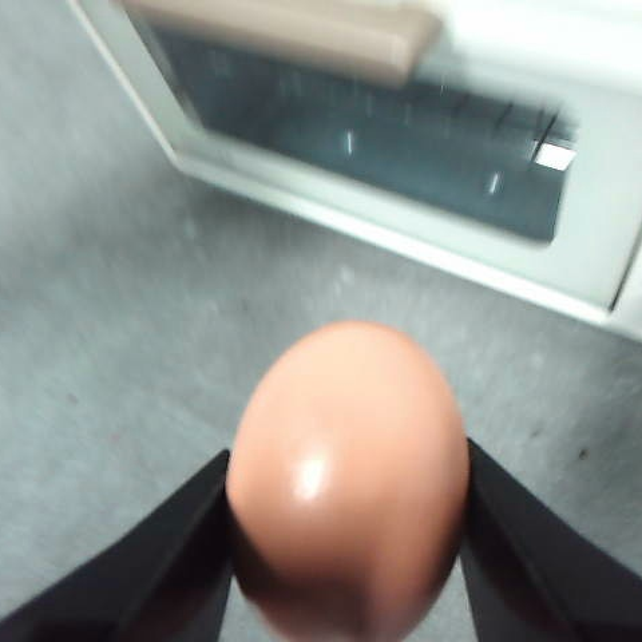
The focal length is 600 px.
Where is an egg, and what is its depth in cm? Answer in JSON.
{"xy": [349, 464], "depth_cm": 8.6}
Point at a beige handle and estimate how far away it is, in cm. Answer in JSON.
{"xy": [367, 40], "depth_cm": 19.3}
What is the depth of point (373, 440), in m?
0.087
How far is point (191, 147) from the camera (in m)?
0.396
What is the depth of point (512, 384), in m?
0.330
